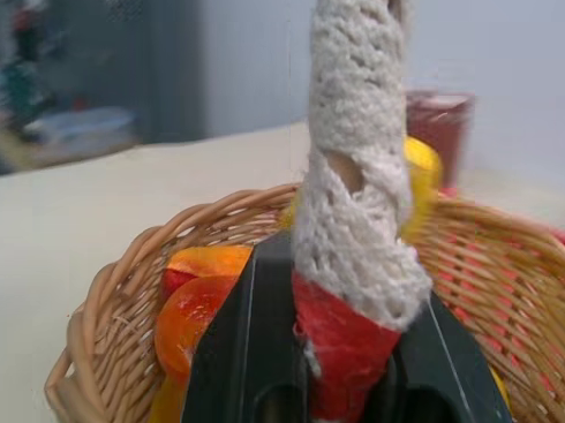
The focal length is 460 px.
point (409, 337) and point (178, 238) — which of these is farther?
point (178, 238)

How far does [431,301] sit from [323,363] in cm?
2.0

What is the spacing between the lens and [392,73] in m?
0.061

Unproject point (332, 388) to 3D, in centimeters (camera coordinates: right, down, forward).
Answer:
(0.7, 2.4, 6.1)

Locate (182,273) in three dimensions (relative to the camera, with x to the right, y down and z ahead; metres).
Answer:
(-0.046, 0.029, 0.209)

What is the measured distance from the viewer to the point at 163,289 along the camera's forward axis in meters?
0.216

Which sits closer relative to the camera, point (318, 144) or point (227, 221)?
point (318, 144)

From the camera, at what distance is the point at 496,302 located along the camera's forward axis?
0.731 ft

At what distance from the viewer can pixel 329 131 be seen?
6.1 centimetres

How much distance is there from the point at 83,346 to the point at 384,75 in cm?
14.4

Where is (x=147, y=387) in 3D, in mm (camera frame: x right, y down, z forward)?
(-61, 80, 203)

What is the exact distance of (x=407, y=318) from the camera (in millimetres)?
60

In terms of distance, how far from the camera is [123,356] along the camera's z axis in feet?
0.630

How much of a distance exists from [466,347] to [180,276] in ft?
0.542

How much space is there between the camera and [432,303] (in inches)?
2.63

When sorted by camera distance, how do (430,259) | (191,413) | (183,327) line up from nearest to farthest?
(191,413), (183,327), (430,259)

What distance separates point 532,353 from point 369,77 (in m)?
0.190

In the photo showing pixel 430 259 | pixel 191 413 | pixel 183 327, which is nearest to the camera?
pixel 191 413

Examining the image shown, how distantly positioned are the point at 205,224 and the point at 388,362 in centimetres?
18.8

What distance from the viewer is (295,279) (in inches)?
2.46

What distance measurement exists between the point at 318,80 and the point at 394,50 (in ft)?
0.036

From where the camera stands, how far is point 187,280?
20.4cm

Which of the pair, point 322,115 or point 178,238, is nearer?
point 322,115
